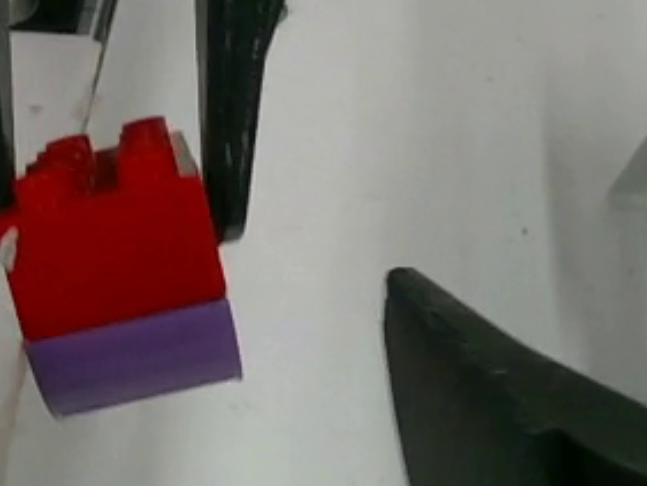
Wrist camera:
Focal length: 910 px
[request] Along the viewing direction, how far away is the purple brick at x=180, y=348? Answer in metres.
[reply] 0.140 metres
